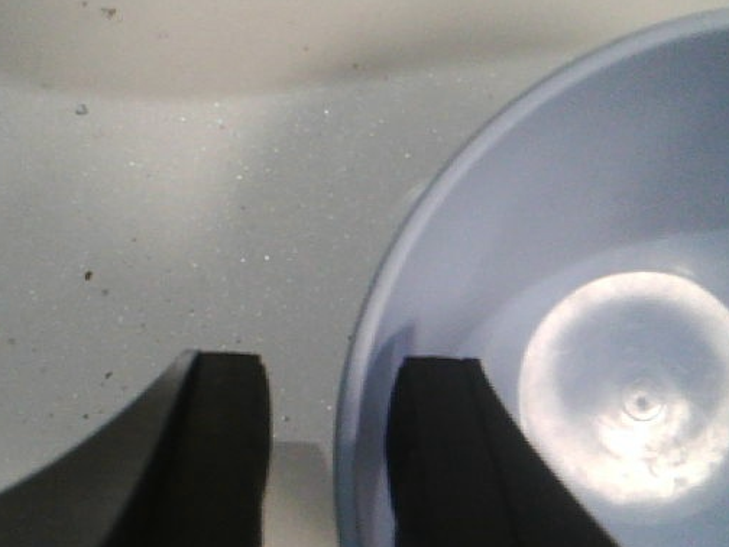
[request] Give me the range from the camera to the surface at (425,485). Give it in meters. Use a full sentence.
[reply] The surface at (425,485) lies at roughly 0.085 m from the camera.
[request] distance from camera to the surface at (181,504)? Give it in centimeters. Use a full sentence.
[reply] Seen from the camera, the surface at (181,504) lies at a depth of 8.0 cm.
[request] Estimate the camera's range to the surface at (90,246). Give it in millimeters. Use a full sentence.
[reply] The distance between the lens and the surface at (90,246) is 158 mm.
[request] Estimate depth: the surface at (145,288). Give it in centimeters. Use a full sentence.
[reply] From the viewpoint of this photo, the surface at (145,288) is 15.9 cm away.
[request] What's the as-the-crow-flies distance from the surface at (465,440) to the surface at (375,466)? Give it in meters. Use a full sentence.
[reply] The surface at (375,466) lies at a distance from the surface at (465,440) of about 0.020 m.
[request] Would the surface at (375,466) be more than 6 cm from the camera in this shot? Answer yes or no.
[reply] Yes.
